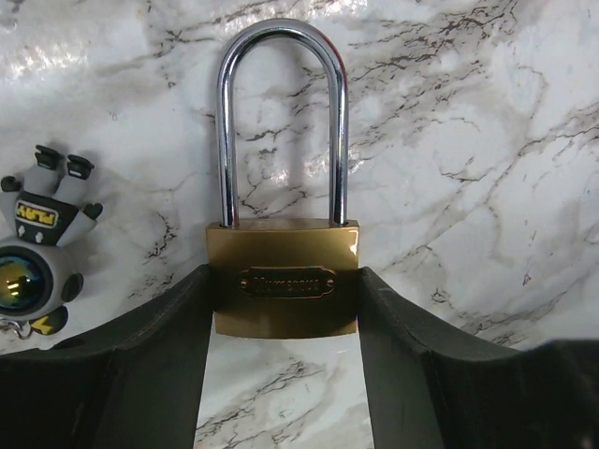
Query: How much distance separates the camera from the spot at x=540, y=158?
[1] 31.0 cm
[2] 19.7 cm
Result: [2] 19.7 cm
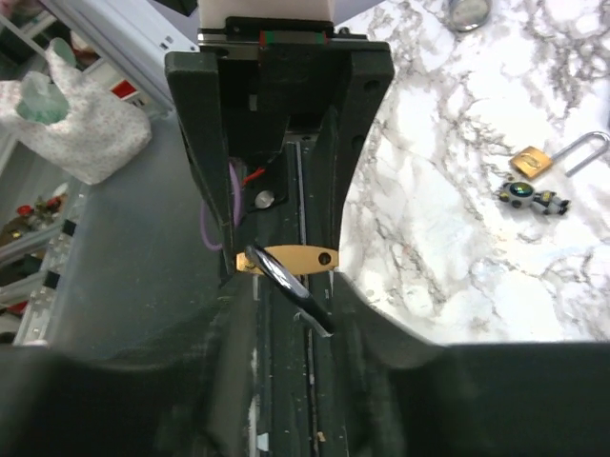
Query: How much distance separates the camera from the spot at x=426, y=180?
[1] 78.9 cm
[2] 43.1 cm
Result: [2] 43.1 cm
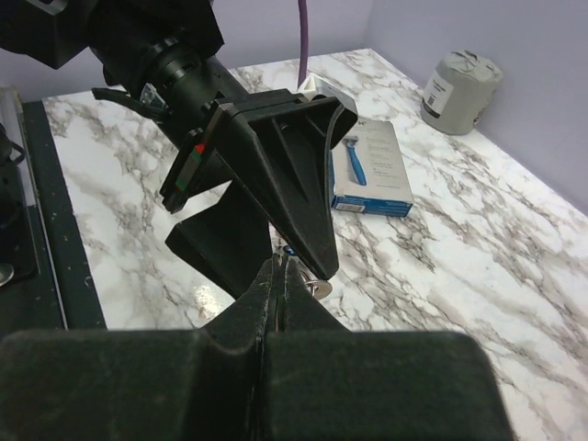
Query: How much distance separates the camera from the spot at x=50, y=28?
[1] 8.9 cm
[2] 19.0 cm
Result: [2] 19.0 cm
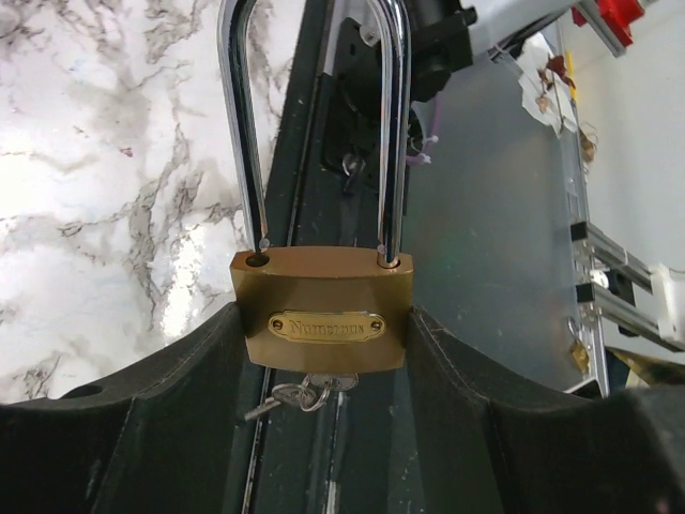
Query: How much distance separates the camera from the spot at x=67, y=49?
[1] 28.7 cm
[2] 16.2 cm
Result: [1] 28.7 cm
